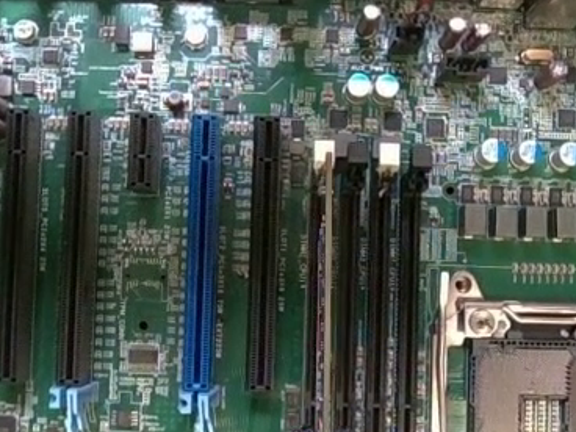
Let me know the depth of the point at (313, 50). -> 21.9cm
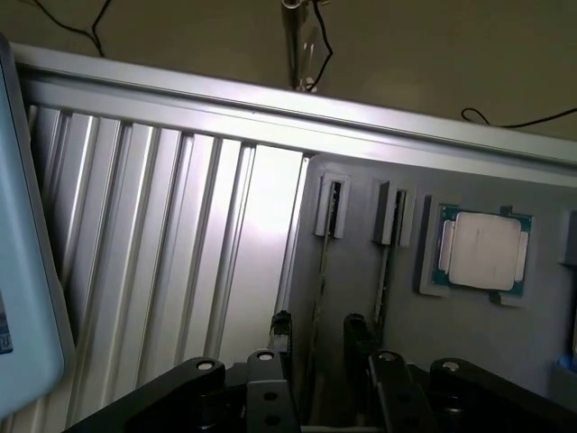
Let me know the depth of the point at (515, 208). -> 21.1cm
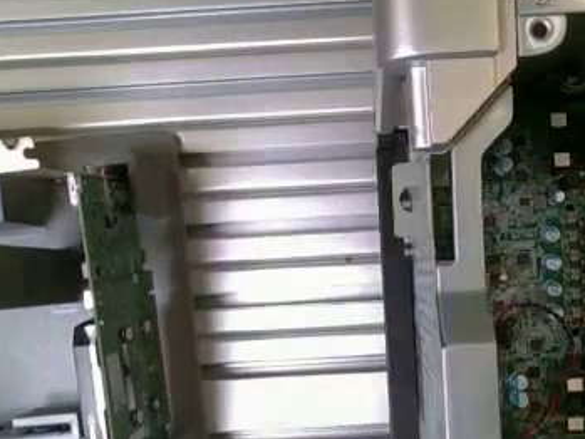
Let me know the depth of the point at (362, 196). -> 36.7cm
